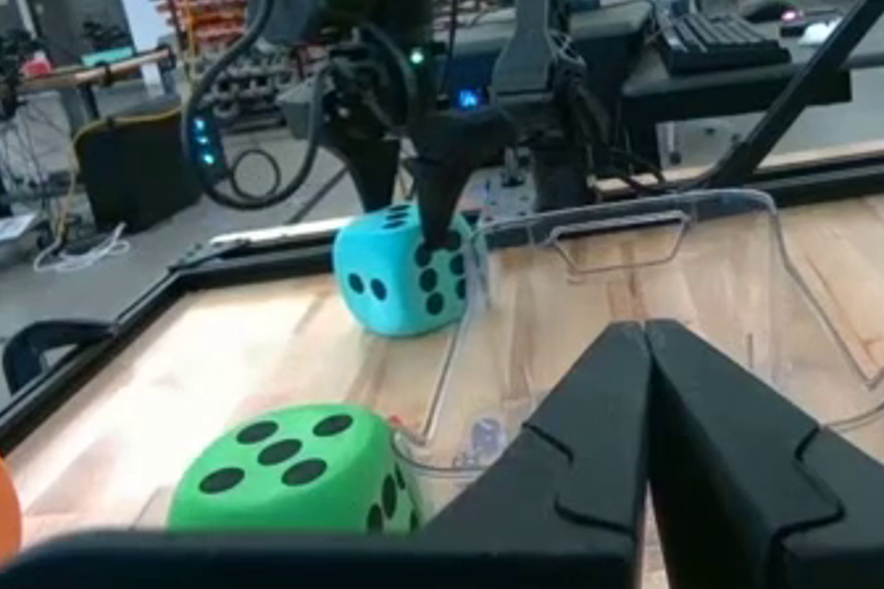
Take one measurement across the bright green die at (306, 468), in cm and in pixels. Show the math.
Physical size ≈ 8.1 cm
Edge pixels: (188, 468), (398, 468)
Apparent size = 398 - 188 = 210 px
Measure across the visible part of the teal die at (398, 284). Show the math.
Physical size ≈ 9.7 cm
Edge pixels: (396, 335), (403, 204)
Apparent size = sqrt((403 - 396)^2 + (335 - 204)^2) = 131 px
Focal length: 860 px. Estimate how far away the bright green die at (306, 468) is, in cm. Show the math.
Distance from the camera = focal length * physical size / apparent size = 860 * 8.1 / 210 = 33.2 cm
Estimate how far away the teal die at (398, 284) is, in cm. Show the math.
Distance from the camera = focal length * physical size / apparent size = 860 * 9.7 / 131 = 63.7 cm
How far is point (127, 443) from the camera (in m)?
0.525
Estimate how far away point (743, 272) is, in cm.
59.7
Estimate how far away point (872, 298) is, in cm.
56.6
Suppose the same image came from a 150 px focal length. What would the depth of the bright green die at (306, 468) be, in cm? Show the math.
Distance from the camera = focal length * physical size / apparent size = 150 * 8.1 / 210 = 5.8 cm
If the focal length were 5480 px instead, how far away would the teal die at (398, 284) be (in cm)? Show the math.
Distance from the camera = focal length * physical size / apparent size = 5480 * 9.7 / 131 = 405.8 cm
